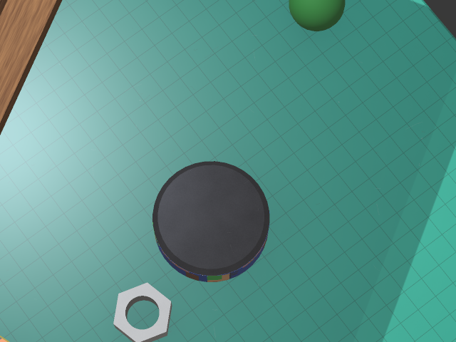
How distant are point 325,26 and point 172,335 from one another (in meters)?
0.258

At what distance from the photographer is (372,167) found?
1.064m

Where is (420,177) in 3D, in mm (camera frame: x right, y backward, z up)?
(145, -1063, -5)

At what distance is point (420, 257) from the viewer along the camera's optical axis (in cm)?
104.7

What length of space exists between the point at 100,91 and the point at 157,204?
0.111 meters

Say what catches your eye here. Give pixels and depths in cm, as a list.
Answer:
- can (211, 221): 101.7 cm

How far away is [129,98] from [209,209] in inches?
4.66

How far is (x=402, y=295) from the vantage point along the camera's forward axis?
104.0 cm

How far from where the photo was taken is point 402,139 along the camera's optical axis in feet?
3.511

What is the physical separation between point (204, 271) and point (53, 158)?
0.151 metres

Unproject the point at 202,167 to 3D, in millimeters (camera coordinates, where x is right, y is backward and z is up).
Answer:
(-18, -1028, 3)

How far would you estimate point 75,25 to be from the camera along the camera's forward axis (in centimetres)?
109.2

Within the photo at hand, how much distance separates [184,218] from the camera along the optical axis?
1.018 meters

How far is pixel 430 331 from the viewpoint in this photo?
1.033 metres

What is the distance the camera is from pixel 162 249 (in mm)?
1016

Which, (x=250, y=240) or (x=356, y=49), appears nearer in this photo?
(x=250, y=240)
